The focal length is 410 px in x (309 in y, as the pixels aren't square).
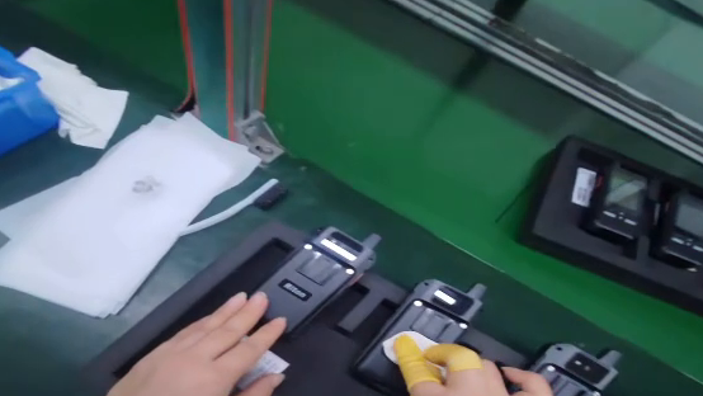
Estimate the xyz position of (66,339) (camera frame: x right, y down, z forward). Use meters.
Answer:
(-0.213, 0.137, 0.271)

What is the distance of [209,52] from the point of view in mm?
357

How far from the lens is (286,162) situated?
441 mm

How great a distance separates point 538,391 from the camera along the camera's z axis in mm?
227

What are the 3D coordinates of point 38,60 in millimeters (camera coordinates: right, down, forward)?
(-297, -162, 439)

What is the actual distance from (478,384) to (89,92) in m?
0.49

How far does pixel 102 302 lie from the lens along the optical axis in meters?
0.30

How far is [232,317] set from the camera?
0.28m

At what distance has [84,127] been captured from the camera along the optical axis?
415 mm

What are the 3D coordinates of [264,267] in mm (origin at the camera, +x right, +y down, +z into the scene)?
(-71, 77, 327)

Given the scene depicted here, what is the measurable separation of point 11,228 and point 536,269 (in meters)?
0.48

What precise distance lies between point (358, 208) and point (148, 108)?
9.70 inches

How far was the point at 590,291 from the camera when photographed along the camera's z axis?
0.42 meters

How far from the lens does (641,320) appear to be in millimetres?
402

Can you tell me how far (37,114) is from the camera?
1.268 ft

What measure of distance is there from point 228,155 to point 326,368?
281 mm
